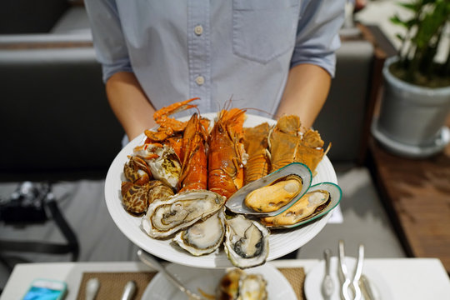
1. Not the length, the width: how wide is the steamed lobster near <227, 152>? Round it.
~0.06 m
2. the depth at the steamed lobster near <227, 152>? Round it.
~0.71 m
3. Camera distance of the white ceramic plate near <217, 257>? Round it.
~0.51 m
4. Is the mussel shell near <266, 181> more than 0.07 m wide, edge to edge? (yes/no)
no
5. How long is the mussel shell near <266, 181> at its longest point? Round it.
~0.12 m
